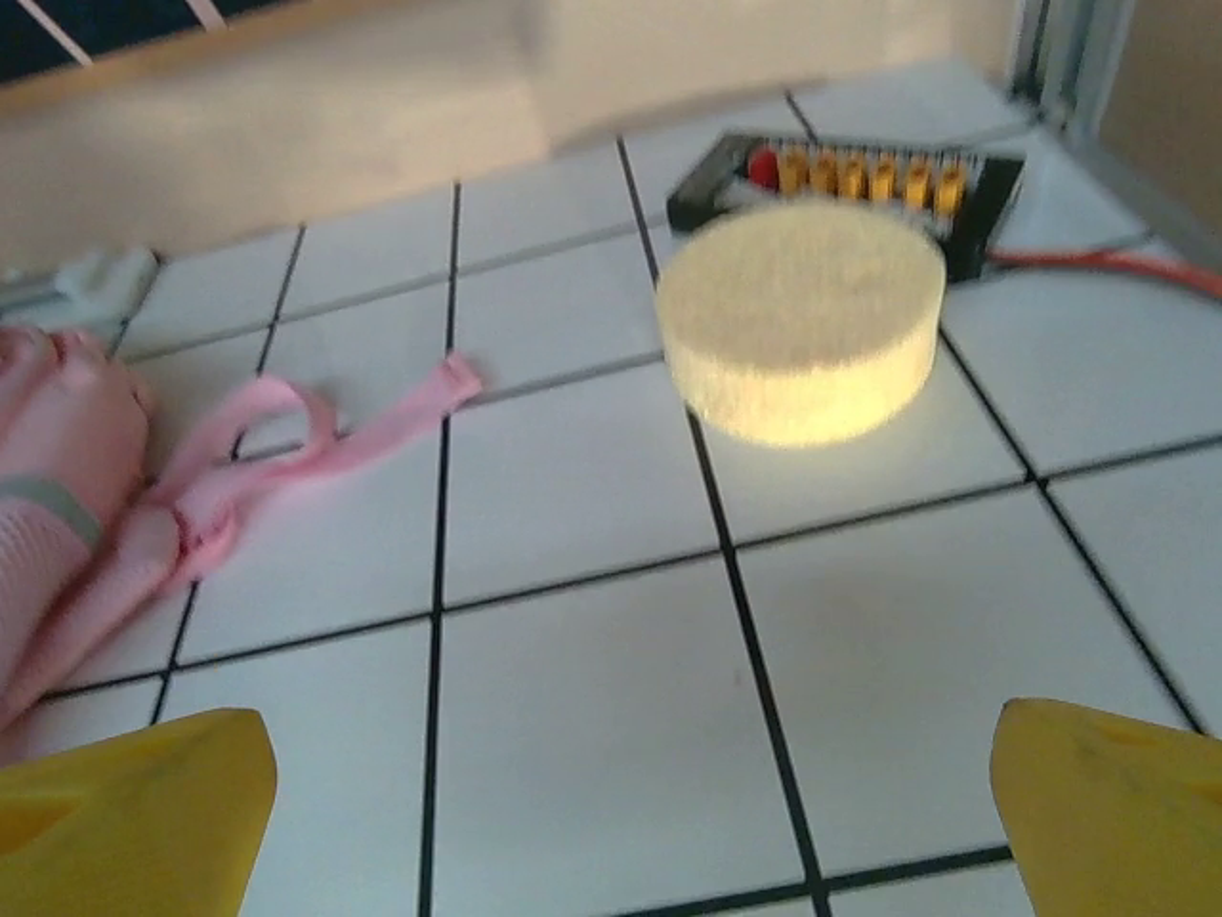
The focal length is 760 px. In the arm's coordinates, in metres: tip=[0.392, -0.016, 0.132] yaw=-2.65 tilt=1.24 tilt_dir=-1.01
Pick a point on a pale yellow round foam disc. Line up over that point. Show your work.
Pale yellow round foam disc: at (799, 310)
Where the gripper would land: below the image
Gap right in the image ≈ 0.050 m
Gap up in the image ≈ 0.181 m
Image right, in the arm's axes = (cos(yaw), sin(yaw)) = (cos(-2.65), sin(-2.65)) = (-0.882, -0.472)
Image up, in the arm's axes = (-sin(yaw), cos(yaw)) = (0.472, -0.882)
Move = gap right · image right + gap up · image up = 0.050 · (-0.882, -0.472) + 0.181 · (0.472, -0.882) = (0.041, -0.183) m
Target = tip + move = (0.392, -0.016) + (0.041, -0.183) = (0.433, -0.199) m
Distance to move = √(0.041² + (-0.183)²) = 0.188 m
Lined up to begin with (within 0.02 m)? 0.188 ≥ 0.02, so no
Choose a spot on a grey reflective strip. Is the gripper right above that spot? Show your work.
Grey reflective strip: at (41, 491)
Where the gripper would land: below the image
Gap right in the image ≈ -0.207 m
Gap up in the image ≈ 0.129 m
Image right, in the arm's axes = (cos(yaw), sin(yaw)) = (cos(-2.65), sin(-2.65)) = (-0.882, -0.472)
Image up, in the arm's axes = (-sin(yaw), cos(yaw)) = (0.472, -0.882)
Move = gap right · image right + gap up · image up = -0.207 · (-0.882, -0.472) + 0.129 · (0.472, -0.882) = (0.243, -0.016) m
Target = tip + move = (0.392, -0.016) + (0.243, -0.016) = (0.635, -0.032) m
Distance to move = √(0.243² + (-0.016)²) = 0.244 m
Lined up (within 0.02 m)? 0.244 ≥ 0.02, so no
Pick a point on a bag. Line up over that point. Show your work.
Bag: at (96, 543)
Where the gripper would land: below the image
Gap right in the image ≈ -0.206 m
Gap up in the image ≈ 0.127 m
Image right, in the arm's axes = (cos(yaw), sin(yaw)) = (cos(-2.65), sin(-2.65)) = (-0.882, -0.472)
Image up, in the arm's axes = (-sin(yaw), cos(yaw)) = (0.472, -0.882)
Move = gap right · image right + gap up · image up = -0.206 · (-0.882, -0.472) + 0.127 · (0.472, -0.882) = (0.242, -0.015) m
Target = tip + move = (0.392, -0.016) + (0.242, -0.015) = (0.634, -0.031) m
Distance to move = √(0.242² + (-0.015)²) = 0.242 m
Lined up to begin with (within 0.02 m)? 0.242 ≥ 0.02, so no
